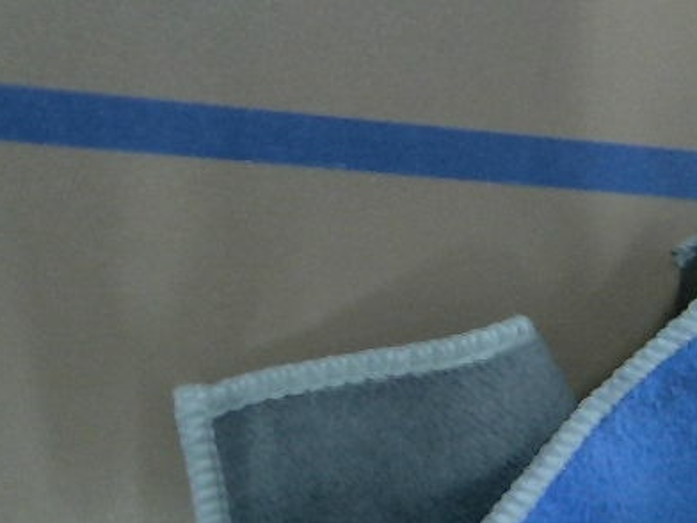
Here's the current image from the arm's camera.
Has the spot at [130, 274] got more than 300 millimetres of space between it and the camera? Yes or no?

no

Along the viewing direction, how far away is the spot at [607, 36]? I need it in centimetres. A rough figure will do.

17 centimetres

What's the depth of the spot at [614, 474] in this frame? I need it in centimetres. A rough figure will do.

16 centimetres

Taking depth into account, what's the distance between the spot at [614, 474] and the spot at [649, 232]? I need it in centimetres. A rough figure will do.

5 centimetres

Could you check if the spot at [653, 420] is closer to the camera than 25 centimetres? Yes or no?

yes

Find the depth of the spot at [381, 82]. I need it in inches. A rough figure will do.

6 inches

